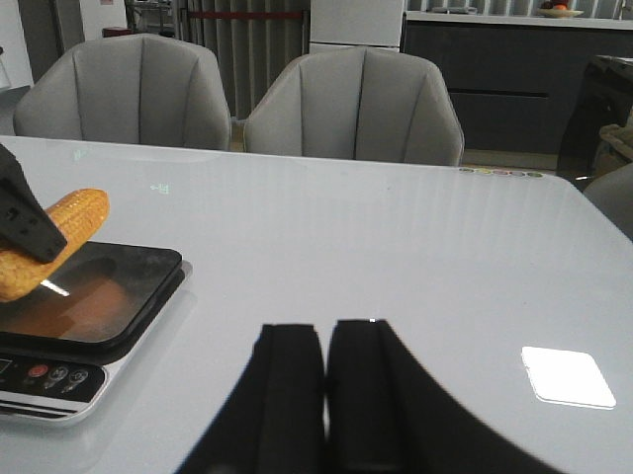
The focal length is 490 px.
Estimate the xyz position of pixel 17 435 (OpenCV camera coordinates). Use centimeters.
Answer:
(-19.2, 13.6, 31.7)

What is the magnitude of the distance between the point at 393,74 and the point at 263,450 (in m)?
1.100

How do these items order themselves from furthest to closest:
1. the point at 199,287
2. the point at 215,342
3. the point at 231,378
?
1. the point at 199,287
2. the point at 215,342
3. the point at 231,378

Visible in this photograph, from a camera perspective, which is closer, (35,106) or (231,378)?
(231,378)

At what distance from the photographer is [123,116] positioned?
117.1 centimetres

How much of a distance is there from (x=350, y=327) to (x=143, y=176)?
2.356 feet

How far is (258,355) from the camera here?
0.097 metres

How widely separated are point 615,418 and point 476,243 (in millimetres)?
268

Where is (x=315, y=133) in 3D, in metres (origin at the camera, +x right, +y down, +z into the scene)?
(0.003, -0.213, 1.129)

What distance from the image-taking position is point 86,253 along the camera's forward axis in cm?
45.6

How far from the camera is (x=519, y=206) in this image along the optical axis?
69.7 centimetres

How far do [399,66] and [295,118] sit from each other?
0.257 meters

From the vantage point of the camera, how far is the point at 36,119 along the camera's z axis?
42.41 inches

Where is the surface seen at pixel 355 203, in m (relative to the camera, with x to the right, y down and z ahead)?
(0.060, -0.031, 0.692)

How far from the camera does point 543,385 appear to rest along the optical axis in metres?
0.377

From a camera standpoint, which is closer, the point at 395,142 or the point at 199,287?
the point at 199,287

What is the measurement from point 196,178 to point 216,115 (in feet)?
1.133

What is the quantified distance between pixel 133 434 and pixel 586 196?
0.699 meters

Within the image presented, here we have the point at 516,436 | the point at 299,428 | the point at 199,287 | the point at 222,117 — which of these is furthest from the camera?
the point at 222,117

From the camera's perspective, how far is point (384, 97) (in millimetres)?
1098

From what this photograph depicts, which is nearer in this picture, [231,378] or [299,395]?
[299,395]

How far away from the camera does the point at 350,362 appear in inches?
3.79

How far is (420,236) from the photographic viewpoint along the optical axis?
0.603 meters
